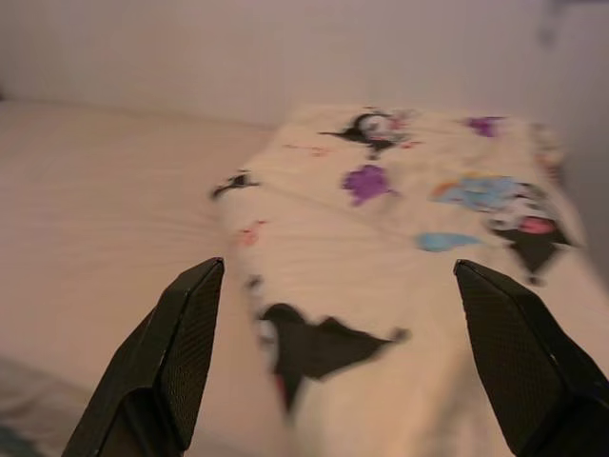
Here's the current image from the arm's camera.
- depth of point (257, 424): 39.5 centimetres
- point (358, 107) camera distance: 94.9 centimetres
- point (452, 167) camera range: 75.1 centimetres
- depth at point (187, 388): 7.8 centimetres
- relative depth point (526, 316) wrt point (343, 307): -30.8 centimetres
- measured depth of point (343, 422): 29.7 centimetres
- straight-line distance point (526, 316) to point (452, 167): 72.5 centimetres
